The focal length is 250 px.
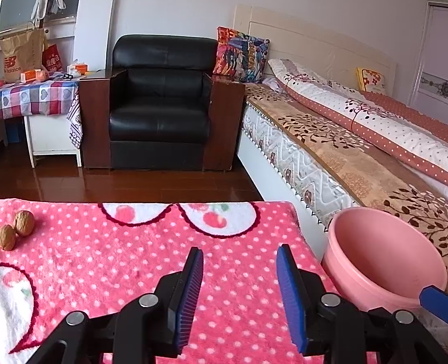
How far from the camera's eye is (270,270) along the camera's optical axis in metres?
0.305

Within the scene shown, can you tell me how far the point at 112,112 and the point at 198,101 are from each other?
55.4cm

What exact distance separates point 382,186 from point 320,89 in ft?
2.585

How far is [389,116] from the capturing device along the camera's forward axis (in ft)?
2.615

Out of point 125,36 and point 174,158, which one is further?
point 125,36

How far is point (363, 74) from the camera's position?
6.220 ft

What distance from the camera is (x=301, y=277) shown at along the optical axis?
0.296 feet

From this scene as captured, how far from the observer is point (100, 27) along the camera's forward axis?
1.439 m

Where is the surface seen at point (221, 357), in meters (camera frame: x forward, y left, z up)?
(0.199, 0.005, -0.167)

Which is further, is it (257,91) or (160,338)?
(257,91)

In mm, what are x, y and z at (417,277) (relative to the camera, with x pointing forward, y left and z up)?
(335, -347, -171)

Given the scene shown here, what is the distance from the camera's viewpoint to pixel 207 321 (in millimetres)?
235

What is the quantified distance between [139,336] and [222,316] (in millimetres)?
206

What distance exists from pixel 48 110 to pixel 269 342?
149.2 cm

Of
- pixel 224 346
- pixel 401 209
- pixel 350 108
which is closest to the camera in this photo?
pixel 224 346

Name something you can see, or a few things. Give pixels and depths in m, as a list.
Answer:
- bench [140,246]: 0.308 m

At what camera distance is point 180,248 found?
0.319 m

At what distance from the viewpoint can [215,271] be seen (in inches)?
11.61
